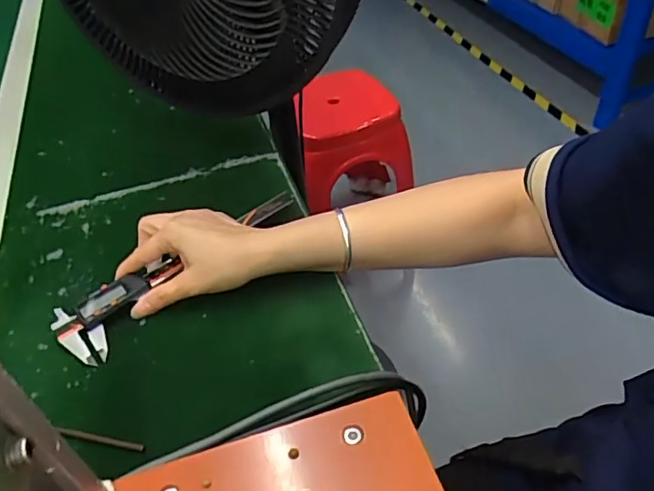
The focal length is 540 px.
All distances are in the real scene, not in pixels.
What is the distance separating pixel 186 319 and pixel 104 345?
0.218 feet

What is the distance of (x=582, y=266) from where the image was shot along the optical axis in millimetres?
372

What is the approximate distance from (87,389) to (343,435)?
247 millimetres

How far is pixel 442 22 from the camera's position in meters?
2.60

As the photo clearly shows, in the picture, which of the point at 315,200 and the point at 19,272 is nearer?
the point at 19,272

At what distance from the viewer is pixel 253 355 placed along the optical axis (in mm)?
424

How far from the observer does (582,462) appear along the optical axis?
405mm

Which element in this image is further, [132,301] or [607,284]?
[132,301]

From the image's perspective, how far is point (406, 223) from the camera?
437 millimetres

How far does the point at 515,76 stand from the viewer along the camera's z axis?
210.7cm

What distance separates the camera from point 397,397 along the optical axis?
26.2 centimetres

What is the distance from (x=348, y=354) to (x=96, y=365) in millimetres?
196

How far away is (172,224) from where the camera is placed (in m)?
0.46

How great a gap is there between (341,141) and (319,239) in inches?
30.90

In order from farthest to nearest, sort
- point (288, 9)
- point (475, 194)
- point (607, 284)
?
point (288, 9), point (475, 194), point (607, 284)

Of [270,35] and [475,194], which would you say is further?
[270,35]

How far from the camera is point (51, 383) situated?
0.41m

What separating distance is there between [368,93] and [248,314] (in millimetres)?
1035

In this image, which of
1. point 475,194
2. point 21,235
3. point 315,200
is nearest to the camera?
point 475,194

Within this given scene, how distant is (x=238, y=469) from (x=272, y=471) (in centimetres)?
1.6

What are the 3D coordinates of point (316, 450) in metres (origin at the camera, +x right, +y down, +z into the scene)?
(-0.005, 0.093, 0.246)

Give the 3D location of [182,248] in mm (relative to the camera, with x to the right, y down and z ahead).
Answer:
(-117, 2, 441)

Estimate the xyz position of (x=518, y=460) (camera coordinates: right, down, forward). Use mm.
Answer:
(165, 185, 467)
